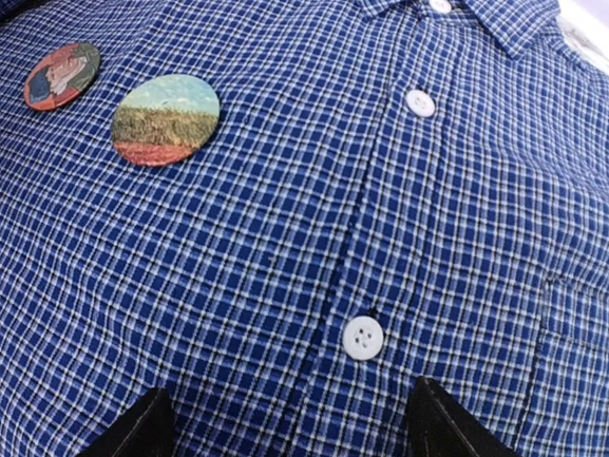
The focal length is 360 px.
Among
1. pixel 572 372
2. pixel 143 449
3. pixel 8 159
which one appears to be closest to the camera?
pixel 143 449

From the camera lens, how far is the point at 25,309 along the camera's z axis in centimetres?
9.9

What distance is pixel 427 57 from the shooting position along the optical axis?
151mm

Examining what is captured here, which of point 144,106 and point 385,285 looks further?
point 144,106

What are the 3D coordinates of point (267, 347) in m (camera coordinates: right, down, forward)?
(-0.010, 0.034, 0.101)

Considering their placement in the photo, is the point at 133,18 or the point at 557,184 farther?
the point at 133,18

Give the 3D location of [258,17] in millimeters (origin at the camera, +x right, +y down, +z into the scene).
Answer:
(-22, -104, 158)

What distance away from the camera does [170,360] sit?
0.321ft

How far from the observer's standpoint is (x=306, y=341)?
0.334 feet

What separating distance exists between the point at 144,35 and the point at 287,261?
13.0 cm

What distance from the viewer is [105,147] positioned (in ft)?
0.414

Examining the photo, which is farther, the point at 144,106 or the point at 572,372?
the point at 144,106

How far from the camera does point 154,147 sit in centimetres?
12.2

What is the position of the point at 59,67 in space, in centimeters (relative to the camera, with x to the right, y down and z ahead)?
(-12.0, -8.0, 13.8)

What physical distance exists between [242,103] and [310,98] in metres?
0.027

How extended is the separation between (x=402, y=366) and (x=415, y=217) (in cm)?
4.8

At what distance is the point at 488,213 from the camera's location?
121mm

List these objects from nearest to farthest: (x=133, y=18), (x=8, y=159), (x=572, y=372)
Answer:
(x=572, y=372), (x=8, y=159), (x=133, y=18)

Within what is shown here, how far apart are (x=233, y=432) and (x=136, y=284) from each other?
0.054 m

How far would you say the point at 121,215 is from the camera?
4.51 inches

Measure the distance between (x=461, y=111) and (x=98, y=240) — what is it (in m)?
0.152

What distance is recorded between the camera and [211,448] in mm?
89

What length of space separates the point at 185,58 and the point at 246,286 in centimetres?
10.8
